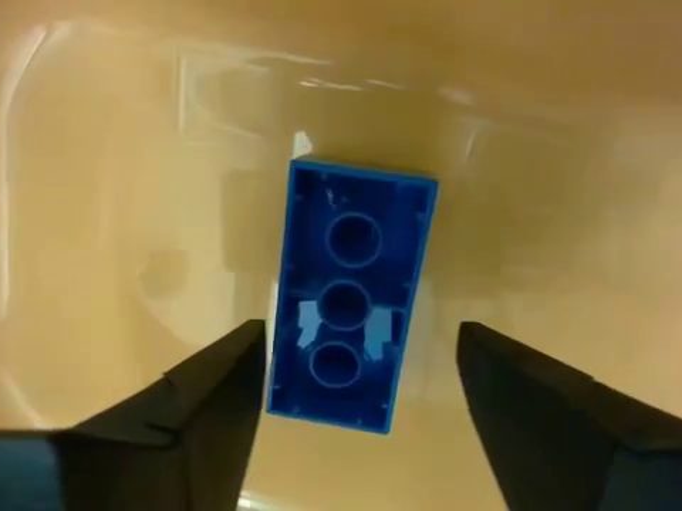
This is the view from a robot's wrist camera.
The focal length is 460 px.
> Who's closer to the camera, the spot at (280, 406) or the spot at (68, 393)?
The spot at (280, 406).
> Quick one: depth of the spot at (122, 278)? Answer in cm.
13.8 cm.
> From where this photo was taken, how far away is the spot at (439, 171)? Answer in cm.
12.3 cm.
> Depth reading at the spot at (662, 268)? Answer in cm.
12.6 cm.
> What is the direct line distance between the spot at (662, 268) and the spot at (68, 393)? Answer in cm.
18.5 cm.
